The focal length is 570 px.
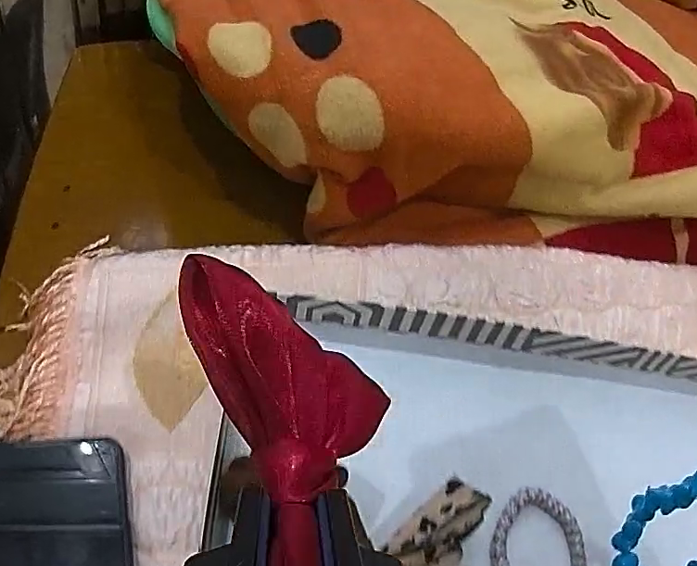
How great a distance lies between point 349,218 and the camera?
11.92 inches

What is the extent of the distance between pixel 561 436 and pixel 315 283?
0.151 m

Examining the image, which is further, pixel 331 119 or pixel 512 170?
pixel 512 170

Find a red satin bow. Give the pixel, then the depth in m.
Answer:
(287,370), 0.125 m

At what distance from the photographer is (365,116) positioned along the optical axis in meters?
0.254

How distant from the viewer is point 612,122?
0.976 ft

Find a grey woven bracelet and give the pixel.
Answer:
(539, 552)

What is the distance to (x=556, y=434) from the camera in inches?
10.95

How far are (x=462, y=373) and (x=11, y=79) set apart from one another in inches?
21.26

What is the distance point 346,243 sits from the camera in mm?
322

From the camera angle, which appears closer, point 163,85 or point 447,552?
point 447,552

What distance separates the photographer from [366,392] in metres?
0.145

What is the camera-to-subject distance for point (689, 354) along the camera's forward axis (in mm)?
333

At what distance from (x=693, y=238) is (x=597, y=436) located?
18.9 cm

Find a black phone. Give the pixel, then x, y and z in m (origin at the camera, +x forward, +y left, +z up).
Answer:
[46, 546], at (0.193, 0.124, -0.106)

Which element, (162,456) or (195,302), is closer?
(195,302)

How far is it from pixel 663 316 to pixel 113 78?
1.442 ft

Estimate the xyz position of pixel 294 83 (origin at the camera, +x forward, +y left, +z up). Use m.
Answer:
(0.252, 0.023, 0.092)

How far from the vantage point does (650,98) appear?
1.036ft

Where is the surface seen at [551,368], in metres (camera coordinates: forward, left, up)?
(0.295, -0.111, -0.043)
